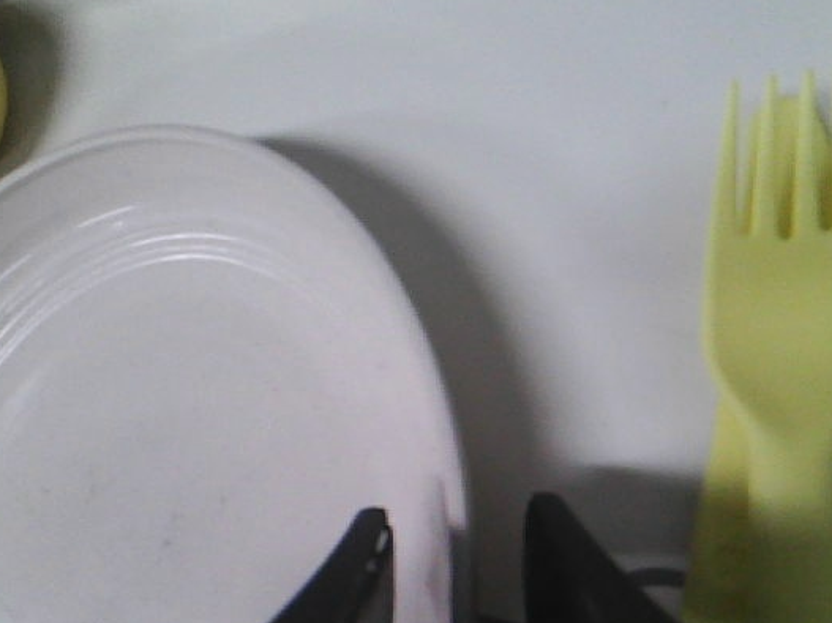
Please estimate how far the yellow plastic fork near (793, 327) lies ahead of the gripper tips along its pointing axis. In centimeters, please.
1.1
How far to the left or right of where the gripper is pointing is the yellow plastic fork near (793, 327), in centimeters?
4.7 right
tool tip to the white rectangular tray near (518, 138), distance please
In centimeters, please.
8.6
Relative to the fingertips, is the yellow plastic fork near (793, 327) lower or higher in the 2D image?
higher
